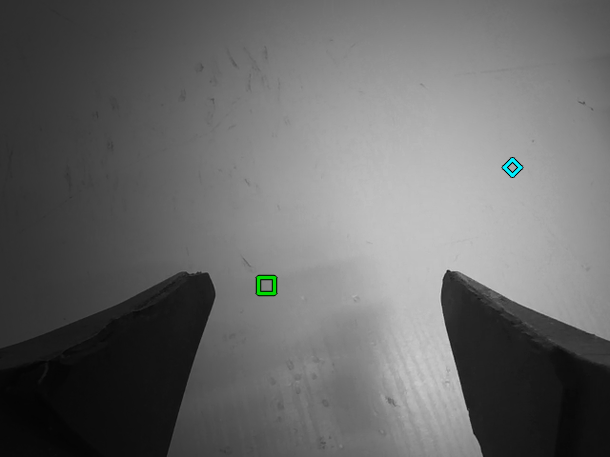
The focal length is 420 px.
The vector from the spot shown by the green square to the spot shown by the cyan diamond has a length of 16.9 cm.
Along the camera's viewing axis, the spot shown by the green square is 21.5 cm out.
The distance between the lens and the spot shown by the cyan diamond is 25.3 cm.
